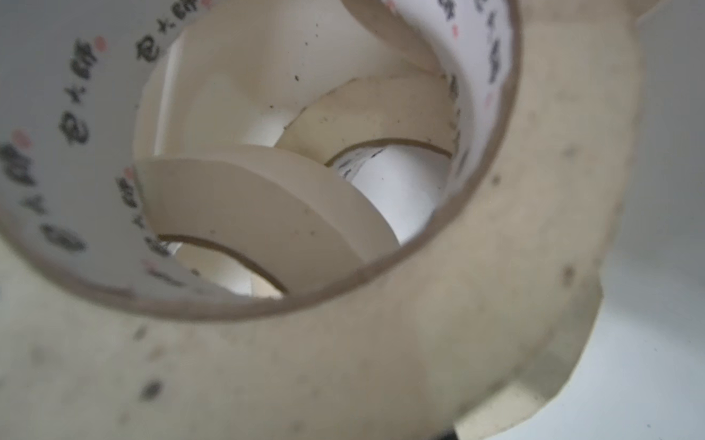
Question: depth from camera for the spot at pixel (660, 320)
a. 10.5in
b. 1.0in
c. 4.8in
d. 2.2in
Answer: c

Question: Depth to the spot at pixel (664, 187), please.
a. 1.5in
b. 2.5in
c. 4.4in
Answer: c

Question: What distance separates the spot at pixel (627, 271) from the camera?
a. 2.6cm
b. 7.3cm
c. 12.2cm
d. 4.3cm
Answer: c

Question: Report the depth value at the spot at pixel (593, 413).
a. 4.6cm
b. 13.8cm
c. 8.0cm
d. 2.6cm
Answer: b

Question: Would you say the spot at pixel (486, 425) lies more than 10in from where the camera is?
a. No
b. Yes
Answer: a

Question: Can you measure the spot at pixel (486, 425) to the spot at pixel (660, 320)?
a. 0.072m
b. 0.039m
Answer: a

